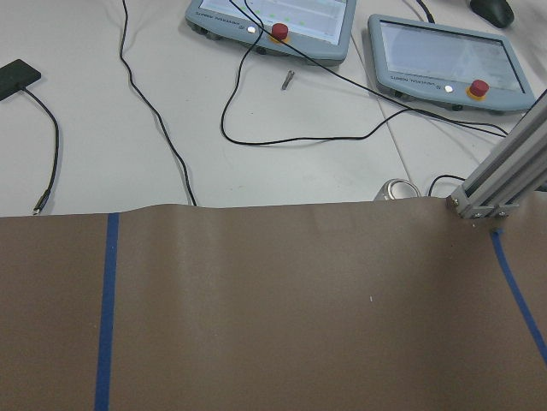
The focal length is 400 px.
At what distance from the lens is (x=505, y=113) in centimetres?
73.1

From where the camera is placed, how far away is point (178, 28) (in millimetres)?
723

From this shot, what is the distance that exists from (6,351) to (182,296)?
139 mm

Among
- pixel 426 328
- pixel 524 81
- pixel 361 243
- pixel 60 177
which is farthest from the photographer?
pixel 524 81

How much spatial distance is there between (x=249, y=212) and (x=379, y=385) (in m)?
0.20

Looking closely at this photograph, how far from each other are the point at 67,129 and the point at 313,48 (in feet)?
1.40

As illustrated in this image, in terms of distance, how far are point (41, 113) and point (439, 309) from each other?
0.58 m

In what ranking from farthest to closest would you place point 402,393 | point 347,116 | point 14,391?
1. point 347,116
2. point 402,393
3. point 14,391

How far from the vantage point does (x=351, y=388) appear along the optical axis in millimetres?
335

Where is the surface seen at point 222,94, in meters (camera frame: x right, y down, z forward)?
(-0.083, -0.185, 0.651)

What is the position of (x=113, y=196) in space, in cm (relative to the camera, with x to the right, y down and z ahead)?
(-21.0, -1.4, 51.9)

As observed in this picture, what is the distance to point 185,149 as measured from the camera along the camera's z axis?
22.81 inches

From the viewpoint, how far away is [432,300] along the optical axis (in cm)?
39.0

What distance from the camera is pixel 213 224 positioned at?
0.40 meters

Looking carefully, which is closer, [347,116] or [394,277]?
[394,277]

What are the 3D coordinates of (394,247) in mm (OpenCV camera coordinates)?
(126, 42, 415)

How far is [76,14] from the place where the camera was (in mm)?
701

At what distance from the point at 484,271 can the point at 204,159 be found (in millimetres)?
383

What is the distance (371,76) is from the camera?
28.98 inches

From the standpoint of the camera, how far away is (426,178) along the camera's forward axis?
62.0 cm

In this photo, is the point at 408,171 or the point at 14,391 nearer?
the point at 14,391

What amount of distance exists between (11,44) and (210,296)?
575 mm

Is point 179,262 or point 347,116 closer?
point 179,262
